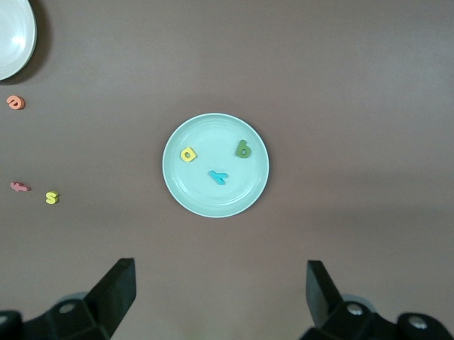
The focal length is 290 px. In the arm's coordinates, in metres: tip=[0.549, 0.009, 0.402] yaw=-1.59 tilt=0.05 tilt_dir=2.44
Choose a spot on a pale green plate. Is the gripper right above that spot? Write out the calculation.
Pale green plate: pixel (218, 204)
Going straight down, the gripper lands at: (242, 159)
Offset right in the picture ≈ -0.046 m
Offset up in the picture ≈ -0.089 m
Picture right, in the arm's axes = (cos(yaw), sin(yaw)) = (cos(-1.59), sin(-1.59)) = (-0.019, -1.000)
Picture up, in the arm's axes = (-sin(yaw), cos(yaw)) = (1.000, -0.019)
Move = offset right · picture right + offset up · picture up = -0.046 · (-0.019, -1.000) + (-0.089) · (1.000, -0.019) = (-0.088, 0.048) m
Goal = tip + move = (0.549, 0.009) + (-0.088, 0.048) = (0.461, 0.057) m
Distance to move = √((-0.088)² + 0.048²) = 0.100 m
Lined up (within 0.02 m)? 0.100 ≥ 0.02, so no
